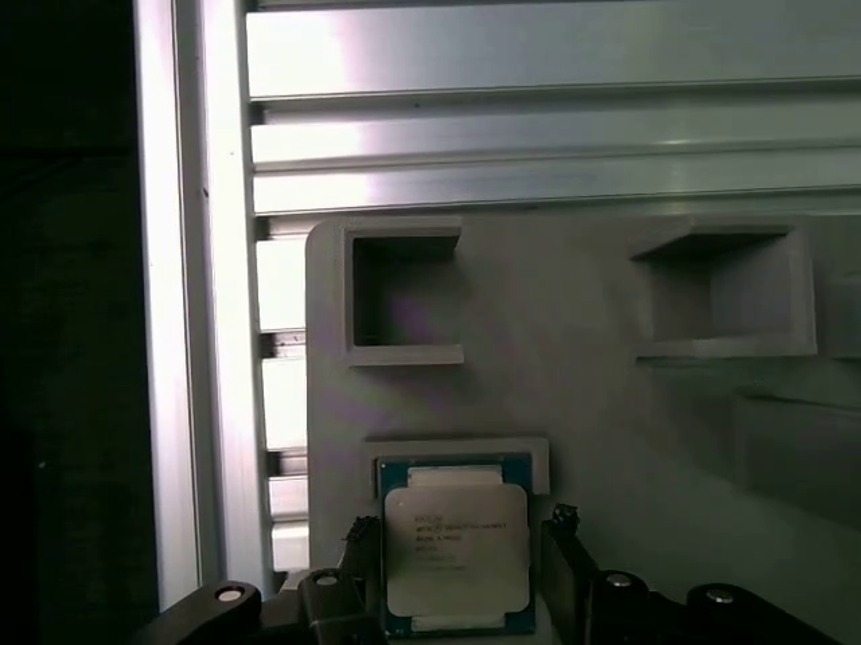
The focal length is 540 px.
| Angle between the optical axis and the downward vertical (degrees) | 3 |
